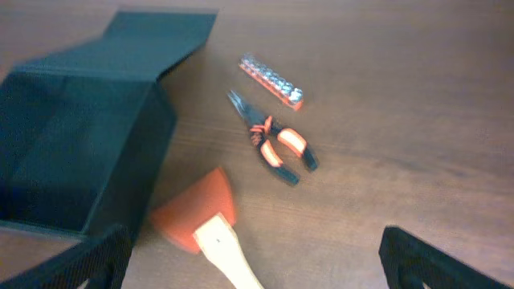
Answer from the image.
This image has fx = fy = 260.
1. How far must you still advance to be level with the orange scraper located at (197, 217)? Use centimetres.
16.5 centimeters.
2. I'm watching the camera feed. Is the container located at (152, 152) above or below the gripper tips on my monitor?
Above.
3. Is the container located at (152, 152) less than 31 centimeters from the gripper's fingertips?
Yes.
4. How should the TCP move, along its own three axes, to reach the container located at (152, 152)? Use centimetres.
Left: 12.1 centimeters; down: 6.6 centimeters; forward: 20.2 centimeters.
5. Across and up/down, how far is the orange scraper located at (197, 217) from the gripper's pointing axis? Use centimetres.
Left: 6.7 centimeters; down: 13.0 centimeters.
